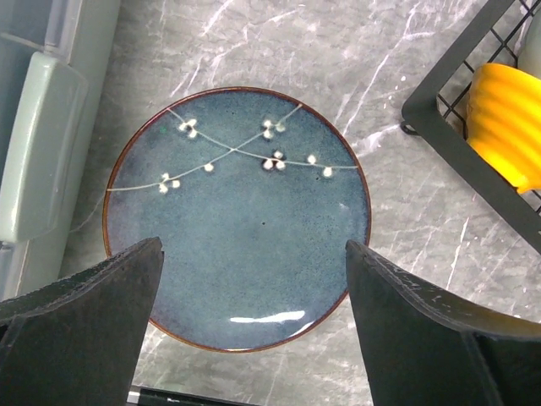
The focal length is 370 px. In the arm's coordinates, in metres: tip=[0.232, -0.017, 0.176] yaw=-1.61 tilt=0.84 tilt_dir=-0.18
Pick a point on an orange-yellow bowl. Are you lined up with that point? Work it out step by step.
Orange-yellow bowl: at (538, 135)
Where the gripper would land, going straight down: (230, 215)
Error right in the picture ≈ 0.192 m
Error up in the picture ≈ 0.061 m
Picture right, in the arm's axes = (cos(yaw), sin(yaw)) = (cos(-1.61), sin(-1.61)) = (-0.039, -0.999)
Picture up, in the arm's axes = (-sin(yaw), cos(yaw)) = (0.999, -0.039)
Move = error right × picture right + error up × picture up = 0.192 × (-0.039, -0.999) + 0.061 × (0.999, -0.039) = (0.053, -0.194) m
New position = tip + move = (0.232, -0.017) + (0.053, -0.194) = (0.285, -0.211) m
Length of the move = √(0.053² + (-0.194)²) = 0.201 m
Lined up (within 0.02 m)? 0.201 ≥ 0.02, so no
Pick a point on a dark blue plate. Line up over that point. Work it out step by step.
Dark blue plate: at (237, 182)
Where the gripper would land, going straight down: (230, 215)
Error right in the picture ≈ 0.006 m
Error up in the picture ≈ 0.028 m
Picture right, in the arm's axes = (cos(yaw), sin(yaw)) = (cos(-1.61), sin(-1.61)) = (-0.039, -0.999)
Picture up, in the arm's axes = (-sin(yaw), cos(yaw)) = (0.999, -0.039)
Move = error right × picture right + error up × picture up = 0.006 × (-0.039, -0.999) + 0.028 × (0.999, -0.039) = (0.028, -0.007) m
New position = tip + move = (0.232, -0.017) + (0.028, -0.007) = (0.260, -0.024) m
Length of the move = √(0.028² + (-0.007)²) = 0.029 m
Lined up already (within 0.02 m)? 0.029 ≥ 0.02, so no
